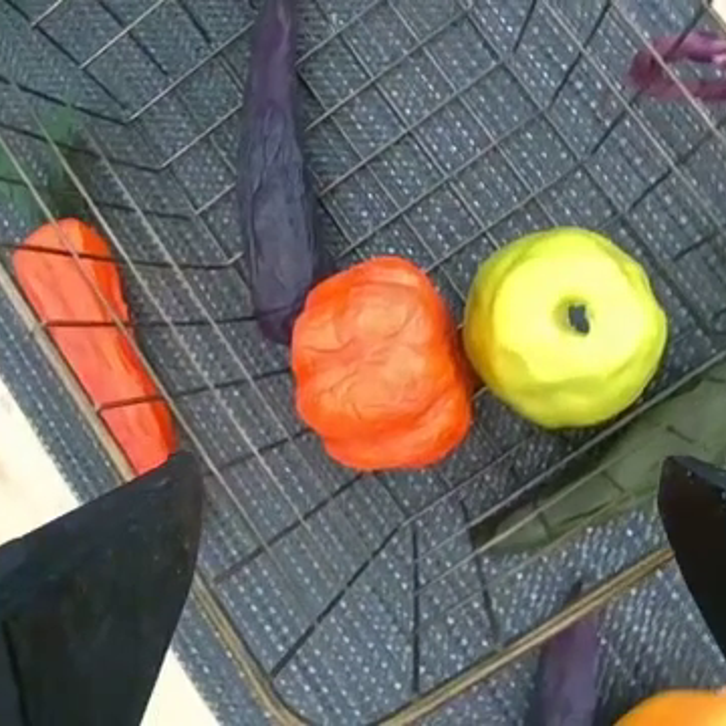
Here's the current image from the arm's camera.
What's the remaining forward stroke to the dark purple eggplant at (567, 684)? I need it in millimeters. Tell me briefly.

Estimated 102 millimetres.

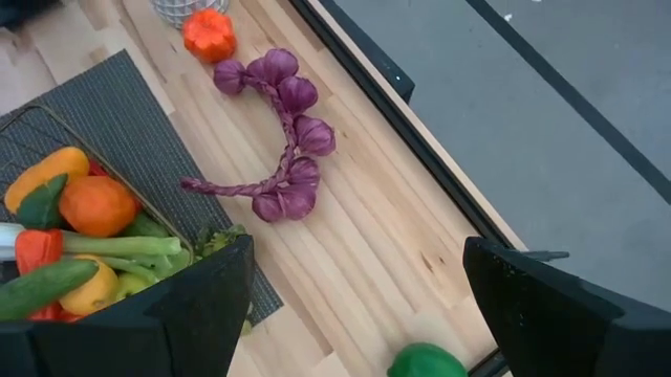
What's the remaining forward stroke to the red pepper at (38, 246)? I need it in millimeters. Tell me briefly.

Estimated 231 millimetres.

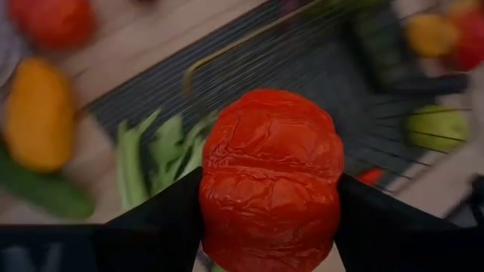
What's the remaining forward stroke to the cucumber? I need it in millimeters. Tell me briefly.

Estimated 140 millimetres.

